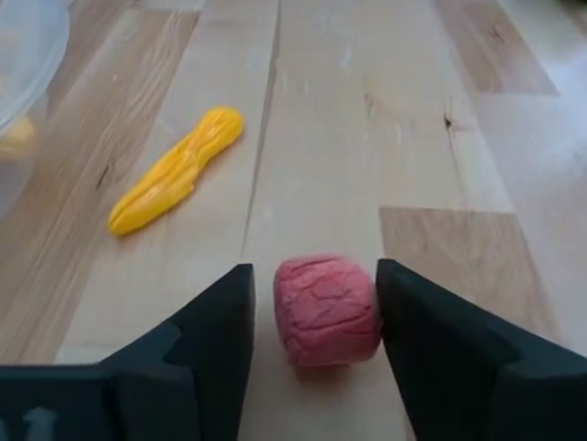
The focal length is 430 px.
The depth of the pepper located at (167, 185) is 5.7 in.
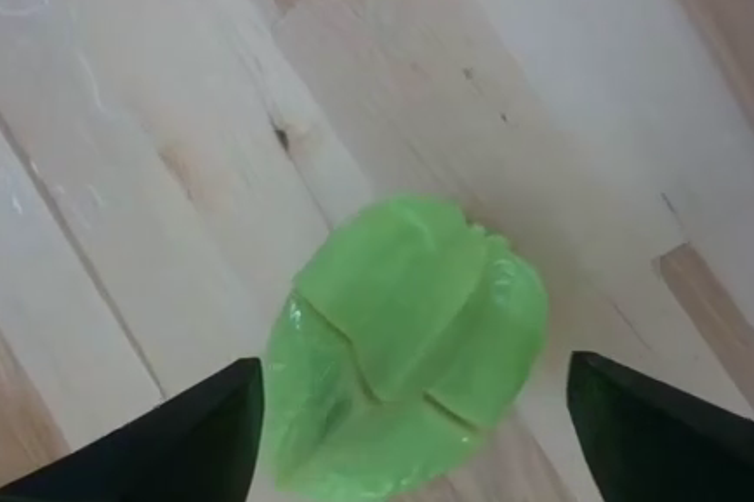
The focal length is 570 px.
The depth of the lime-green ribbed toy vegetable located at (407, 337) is 4.5 in.
